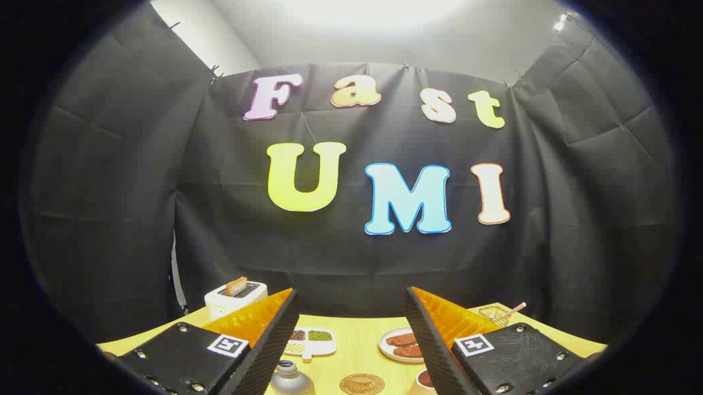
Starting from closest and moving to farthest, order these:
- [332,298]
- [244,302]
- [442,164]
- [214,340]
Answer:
1. [214,340]
2. [244,302]
3. [332,298]
4. [442,164]

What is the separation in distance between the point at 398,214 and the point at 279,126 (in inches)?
25.04

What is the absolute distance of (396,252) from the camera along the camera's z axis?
28.92 inches

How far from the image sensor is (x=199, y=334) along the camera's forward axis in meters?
0.059

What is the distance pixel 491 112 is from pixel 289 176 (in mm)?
1054

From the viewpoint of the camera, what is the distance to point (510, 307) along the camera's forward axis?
2.205 feet

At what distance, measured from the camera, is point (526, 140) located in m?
0.842

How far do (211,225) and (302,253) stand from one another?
402 mm

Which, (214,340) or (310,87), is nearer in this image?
(214,340)

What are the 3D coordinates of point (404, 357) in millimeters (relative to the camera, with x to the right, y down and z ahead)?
(113, 392, 341)

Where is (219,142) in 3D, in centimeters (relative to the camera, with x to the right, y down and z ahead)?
(-59.2, -28.6, 83.7)

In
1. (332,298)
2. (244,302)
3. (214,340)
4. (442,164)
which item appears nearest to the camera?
(214,340)

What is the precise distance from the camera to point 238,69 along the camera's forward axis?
4.750 feet

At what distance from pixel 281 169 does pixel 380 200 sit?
1.290ft

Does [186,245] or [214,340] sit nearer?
[214,340]

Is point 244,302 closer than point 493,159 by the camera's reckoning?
Yes

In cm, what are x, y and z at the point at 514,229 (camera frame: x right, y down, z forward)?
(70.5, 15.3, 75.6)

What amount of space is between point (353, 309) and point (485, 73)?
7.078ft

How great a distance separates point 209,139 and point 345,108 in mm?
649

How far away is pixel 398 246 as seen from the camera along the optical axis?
0.740 m

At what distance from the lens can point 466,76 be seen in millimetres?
965

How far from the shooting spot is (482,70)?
4.417 feet

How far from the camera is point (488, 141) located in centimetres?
85.6
